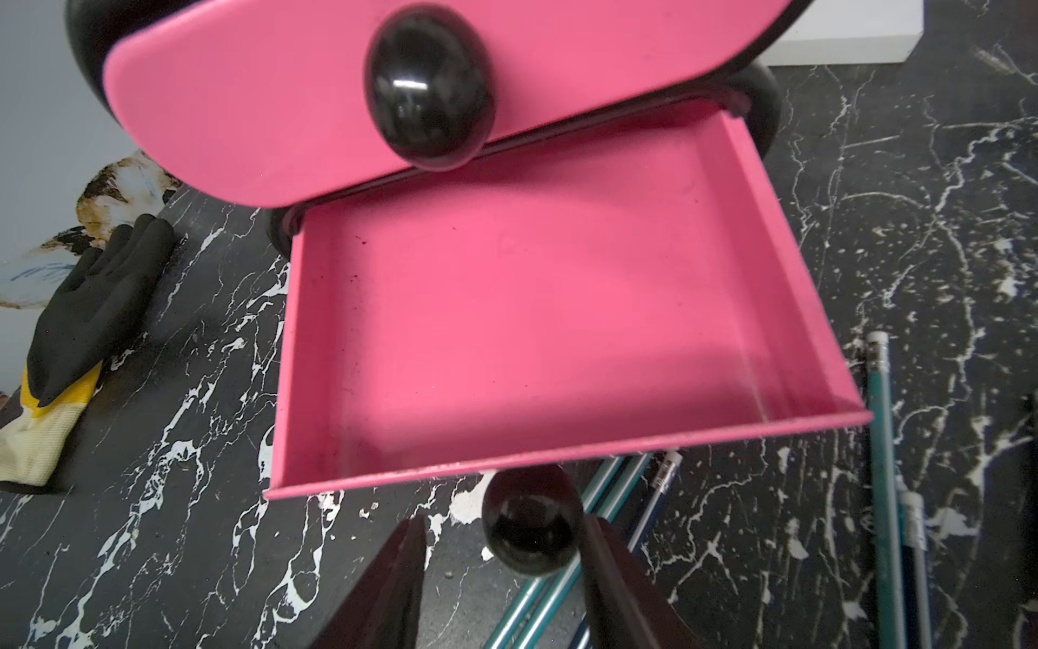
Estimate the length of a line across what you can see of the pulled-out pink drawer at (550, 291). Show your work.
Physical size ≈ 16.9 cm
Edge pixels: (285, 325), (802, 260)
Size in pixels = sqrt((802 - 285)^2 + (325 - 260)^2) = 521 px
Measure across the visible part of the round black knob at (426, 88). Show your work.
Physical size ≈ 2.9 cm
Edge pixels: (366, 95), (493, 81)
Size in pixels = sqrt((493 - 366)^2 + (95 - 81)^2) = 128 px
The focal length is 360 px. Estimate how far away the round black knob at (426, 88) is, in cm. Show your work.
Distance = focal length * physical size / size in pixels = 360 * 2.9 / 128 = 8.2 cm
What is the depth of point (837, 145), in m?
0.22
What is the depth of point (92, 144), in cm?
39.8
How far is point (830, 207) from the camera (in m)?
0.20
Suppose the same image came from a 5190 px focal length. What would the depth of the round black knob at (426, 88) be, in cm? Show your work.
Distance = focal length * physical size / size in pixels = 5190 * 2.9 / 128 = 117.6 cm
